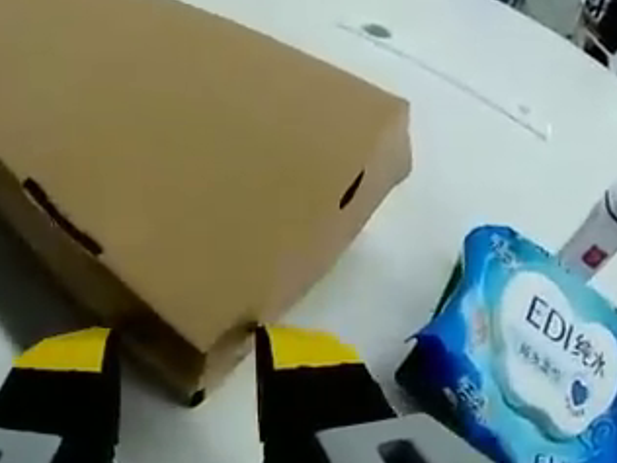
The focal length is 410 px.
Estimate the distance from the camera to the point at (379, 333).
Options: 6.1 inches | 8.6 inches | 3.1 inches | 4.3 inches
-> 8.6 inches
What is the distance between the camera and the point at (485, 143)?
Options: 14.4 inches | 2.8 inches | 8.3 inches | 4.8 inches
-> 14.4 inches
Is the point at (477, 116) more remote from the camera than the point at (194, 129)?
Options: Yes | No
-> Yes
